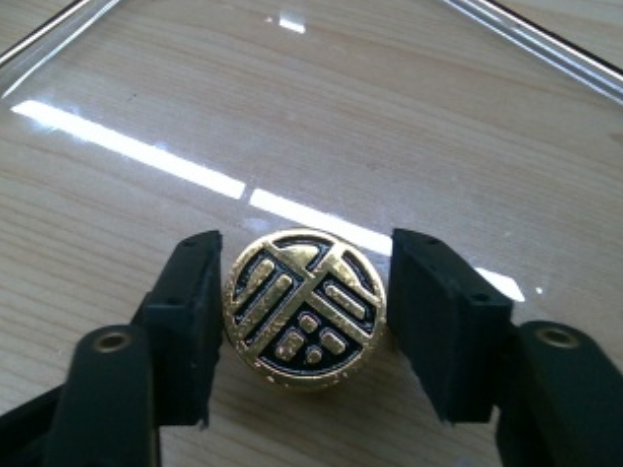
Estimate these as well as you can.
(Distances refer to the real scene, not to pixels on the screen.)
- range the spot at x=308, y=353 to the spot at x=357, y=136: 75 mm
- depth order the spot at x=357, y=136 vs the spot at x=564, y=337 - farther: The spot at x=357, y=136
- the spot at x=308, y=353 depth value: 85 mm
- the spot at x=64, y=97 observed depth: 132 mm
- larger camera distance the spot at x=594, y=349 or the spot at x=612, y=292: The spot at x=612, y=292
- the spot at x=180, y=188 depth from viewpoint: 124 mm
